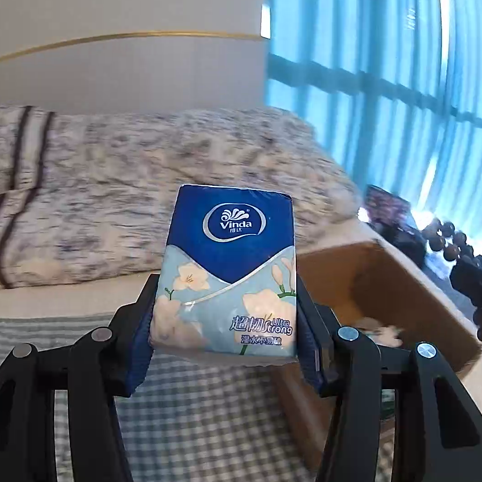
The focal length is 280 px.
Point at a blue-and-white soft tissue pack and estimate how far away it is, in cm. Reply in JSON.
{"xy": [227, 291], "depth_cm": 9.5}
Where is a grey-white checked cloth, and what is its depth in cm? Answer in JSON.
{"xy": [194, 426], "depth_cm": 29.5}
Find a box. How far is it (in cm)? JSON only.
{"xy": [356, 279], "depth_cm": 45.8}
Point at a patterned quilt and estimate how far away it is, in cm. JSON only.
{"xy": [12, 196], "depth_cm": 64.8}
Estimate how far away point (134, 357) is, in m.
0.073
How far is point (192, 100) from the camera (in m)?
1.219
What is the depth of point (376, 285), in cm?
42.5
